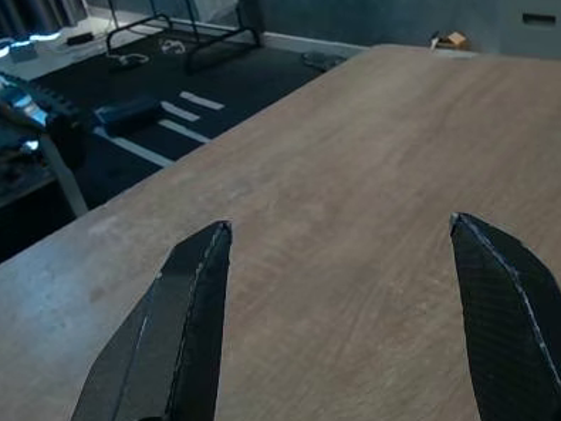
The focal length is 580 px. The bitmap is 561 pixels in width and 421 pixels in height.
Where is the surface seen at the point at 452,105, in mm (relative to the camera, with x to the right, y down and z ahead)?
(185, -112, 606)

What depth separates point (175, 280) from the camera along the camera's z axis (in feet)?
0.282

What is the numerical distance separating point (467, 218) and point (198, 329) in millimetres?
55

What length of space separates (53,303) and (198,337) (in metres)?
0.410

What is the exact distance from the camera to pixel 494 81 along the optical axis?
2.083 feet

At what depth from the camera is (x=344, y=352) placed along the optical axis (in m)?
0.360

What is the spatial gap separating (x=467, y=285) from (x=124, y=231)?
0.450 meters

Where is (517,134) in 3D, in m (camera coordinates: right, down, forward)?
(0.225, -0.071, 0.533)

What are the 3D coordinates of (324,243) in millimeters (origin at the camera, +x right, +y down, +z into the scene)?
(35, 26, 452)

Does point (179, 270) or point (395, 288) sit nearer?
point (179, 270)

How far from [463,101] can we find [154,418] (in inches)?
23.67

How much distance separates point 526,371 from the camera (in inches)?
3.02

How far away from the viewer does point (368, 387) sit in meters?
0.335

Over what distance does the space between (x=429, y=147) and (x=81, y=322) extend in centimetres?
34.1

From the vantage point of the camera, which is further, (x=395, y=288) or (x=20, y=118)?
(x=20, y=118)

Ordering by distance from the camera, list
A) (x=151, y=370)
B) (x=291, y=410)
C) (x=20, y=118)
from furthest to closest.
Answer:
(x=20, y=118)
(x=291, y=410)
(x=151, y=370)

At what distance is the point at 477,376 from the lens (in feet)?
0.310

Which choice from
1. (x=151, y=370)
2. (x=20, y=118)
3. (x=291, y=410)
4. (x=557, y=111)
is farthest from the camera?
(x=20, y=118)

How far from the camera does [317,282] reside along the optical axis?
1.368ft

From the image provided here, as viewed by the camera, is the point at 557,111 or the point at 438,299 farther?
the point at 557,111

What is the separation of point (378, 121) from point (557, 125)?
17.5 centimetres

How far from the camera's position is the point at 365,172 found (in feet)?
1.726

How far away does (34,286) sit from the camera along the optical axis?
0.474m
